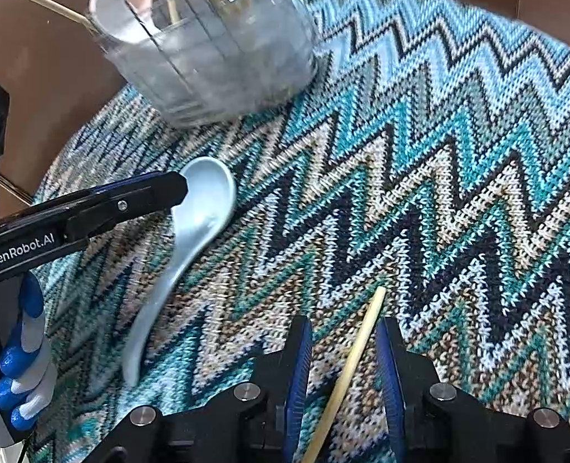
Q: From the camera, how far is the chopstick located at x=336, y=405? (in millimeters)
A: approx. 137mm
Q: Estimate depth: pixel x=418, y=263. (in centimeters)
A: approx. 15cm
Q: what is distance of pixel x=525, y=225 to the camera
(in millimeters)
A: approx. 138mm
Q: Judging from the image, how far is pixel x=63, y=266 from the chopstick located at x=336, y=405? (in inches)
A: approx. 11in
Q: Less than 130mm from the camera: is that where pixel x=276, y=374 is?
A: yes
